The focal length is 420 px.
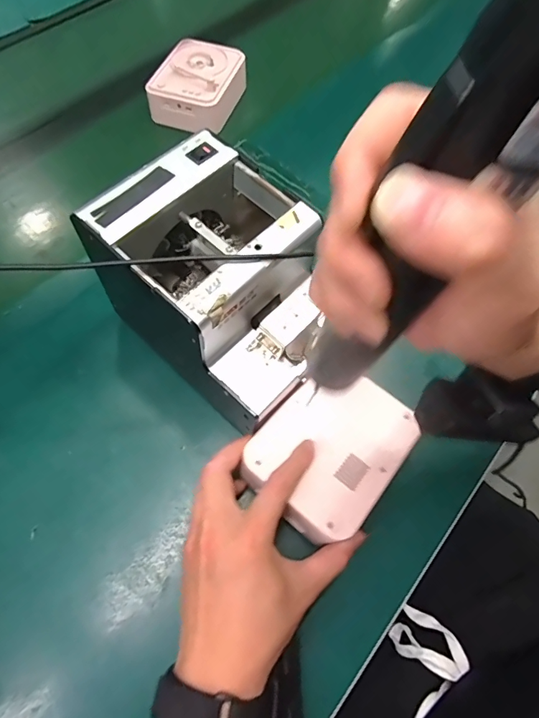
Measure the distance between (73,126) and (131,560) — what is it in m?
0.835

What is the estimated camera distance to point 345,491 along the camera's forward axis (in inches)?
12.26

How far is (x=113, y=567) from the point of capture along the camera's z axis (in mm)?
334

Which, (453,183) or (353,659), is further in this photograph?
(353,659)

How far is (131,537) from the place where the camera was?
34.5 cm

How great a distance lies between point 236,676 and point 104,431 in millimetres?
218

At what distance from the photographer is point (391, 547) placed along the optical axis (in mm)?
379

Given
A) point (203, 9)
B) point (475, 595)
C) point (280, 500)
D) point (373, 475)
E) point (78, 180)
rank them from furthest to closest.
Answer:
point (203, 9)
point (78, 180)
point (475, 595)
point (373, 475)
point (280, 500)

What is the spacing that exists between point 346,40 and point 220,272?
1.183 meters

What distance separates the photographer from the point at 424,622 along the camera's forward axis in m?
0.406

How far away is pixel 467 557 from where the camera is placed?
0.449m

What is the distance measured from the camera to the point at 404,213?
0.375 ft

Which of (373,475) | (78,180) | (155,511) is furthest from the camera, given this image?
(78,180)

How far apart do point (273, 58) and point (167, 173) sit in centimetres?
114.5

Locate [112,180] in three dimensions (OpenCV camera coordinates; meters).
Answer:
(-0.338, -0.384, 0.908)

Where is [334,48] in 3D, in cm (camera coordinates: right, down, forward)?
(17.7, -84.2, 114.7)

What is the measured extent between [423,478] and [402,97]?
1.112ft

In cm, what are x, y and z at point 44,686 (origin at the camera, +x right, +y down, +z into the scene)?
(-16.0, 23.3, 30.0)

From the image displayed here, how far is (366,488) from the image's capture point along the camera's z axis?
314mm

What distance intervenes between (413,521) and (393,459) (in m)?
0.099

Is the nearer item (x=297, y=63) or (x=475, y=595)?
(x=475, y=595)

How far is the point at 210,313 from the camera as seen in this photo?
26.4cm

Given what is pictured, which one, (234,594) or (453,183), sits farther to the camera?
(234,594)
